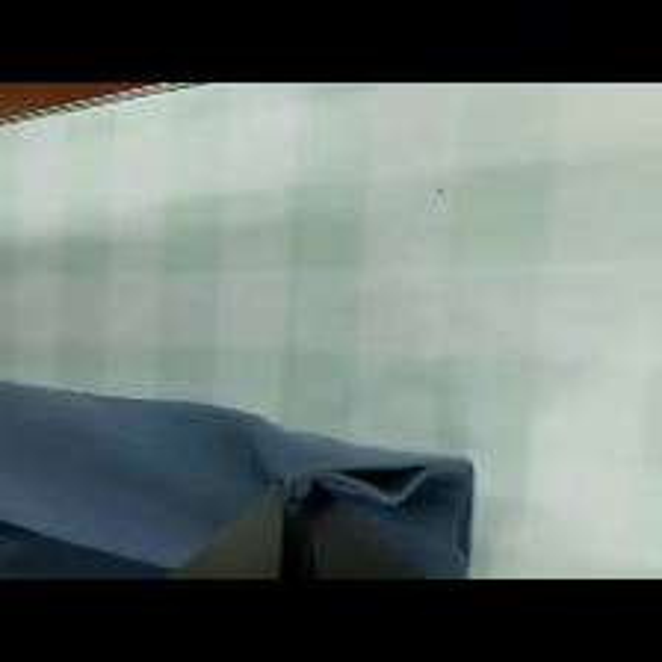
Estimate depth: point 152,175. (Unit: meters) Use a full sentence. The distance between the lens and point 152,175 is 0.362 meters.
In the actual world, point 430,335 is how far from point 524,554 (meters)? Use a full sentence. The distance of point 430,335 from point 524,554 is about 0.095 meters.
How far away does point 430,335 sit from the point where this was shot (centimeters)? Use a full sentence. Point 430,335 has a depth from the camera of 28.3 centimeters.
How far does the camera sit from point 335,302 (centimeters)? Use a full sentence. From where the picture was taken, point 335,302 is about 30.6 centimeters away.
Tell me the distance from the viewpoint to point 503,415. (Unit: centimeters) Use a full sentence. From the lens, point 503,415 is about 26.8 centimeters away.
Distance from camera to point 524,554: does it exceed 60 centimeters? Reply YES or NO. NO
